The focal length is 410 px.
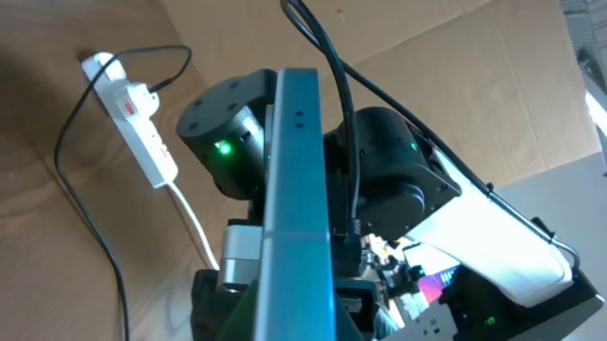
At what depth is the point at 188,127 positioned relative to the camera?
0.248 m

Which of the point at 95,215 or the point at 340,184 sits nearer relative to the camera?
the point at 340,184

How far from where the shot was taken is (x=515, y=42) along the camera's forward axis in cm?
86.5

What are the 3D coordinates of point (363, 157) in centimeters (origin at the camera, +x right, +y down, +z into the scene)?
(3.8, -0.9, 26.3)

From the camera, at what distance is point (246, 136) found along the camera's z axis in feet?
0.786

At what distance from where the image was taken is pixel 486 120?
3.043 feet

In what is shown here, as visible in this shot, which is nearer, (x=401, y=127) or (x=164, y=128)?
(x=401, y=127)

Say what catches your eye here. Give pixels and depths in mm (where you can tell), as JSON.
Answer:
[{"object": "edge-on blue bar", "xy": [296, 184]}, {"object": "cardboard wall", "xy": [408, 21], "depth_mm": 873}]

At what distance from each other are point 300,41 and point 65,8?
0.492 m

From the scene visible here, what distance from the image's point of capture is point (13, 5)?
45.7 cm

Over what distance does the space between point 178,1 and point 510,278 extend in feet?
2.876

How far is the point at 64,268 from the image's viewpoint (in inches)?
15.34

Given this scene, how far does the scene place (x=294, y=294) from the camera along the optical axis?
0.065 meters

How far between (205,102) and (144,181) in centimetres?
36.5

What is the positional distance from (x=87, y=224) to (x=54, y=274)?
0.250 feet

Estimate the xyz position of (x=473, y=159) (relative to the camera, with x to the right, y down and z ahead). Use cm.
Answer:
(39.6, -2.6, 96.2)

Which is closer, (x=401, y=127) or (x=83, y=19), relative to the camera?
(x=401, y=127)

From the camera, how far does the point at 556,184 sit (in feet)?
12.158
